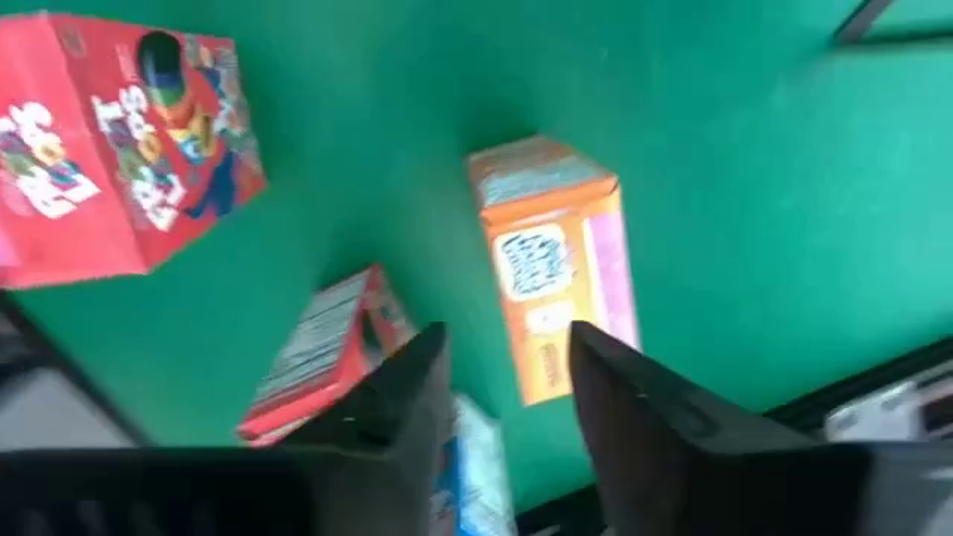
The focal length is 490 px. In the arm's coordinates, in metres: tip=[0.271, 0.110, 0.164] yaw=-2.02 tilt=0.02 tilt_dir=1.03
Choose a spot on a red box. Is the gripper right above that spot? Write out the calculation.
Red box: pixel (130, 166)
Going straight down, the gripper lands at: (512, 277)
Offset right in the image ≈ -0.115 m
Offset up in the image ≈ 0.033 m
Image right, in the arm's axes = (cos(yaw), sin(yaw)) = (cos(-2.02), sin(-2.02)) = (-0.434, -0.901)
Image up, in the arm's axes = (-sin(yaw), cos(yaw)) = (0.901, -0.434)
Move = offset right × image right + offset up × image up = -0.115 × (-0.434, -0.901) + 0.033 × (0.901, -0.434) = (0.080, 0.089) m
New position = tip + move = (0.271, 0.110) + (0.080, 0.089) = (0.351, 0.199) m
Length of the move = √(0.080² + 0.089²) = 0.120 m
Lined up (within 0.02 m)? 0.120 ≥ 0.02, so no
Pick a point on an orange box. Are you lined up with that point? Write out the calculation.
Orange box: pixel (547, 194)
Going straight down, the gripper lands at: (512, 277)
Offset right in the image ≈ 0.010 m
Offset up in the image ≈ 0.026 m
Image right, in the arm's axes = (cos(yaw), sin(yaw)) = (cos(-2.02), sin(-2.02)) = (-0.434, -0.901)
Image up, in the arm's axes = (-sin(yaw), cos(yaw)) = (0.901, -0.434)
Move = offset right × image right + offset up × image up = 0.010 × (-0.434, -0.901) + 0.026 × (0.901, -0.434) = (0.019, -0.020) m
New position = tip + move = (0.271, 0.110) + (0.019, -0.020) = (0.290, 0.090) m
Length of the move = √(0.019² + (-0.020)²) = 0.028 m
Lined up (within 0.02 m)? 0.028 ≥ 0.02, so no
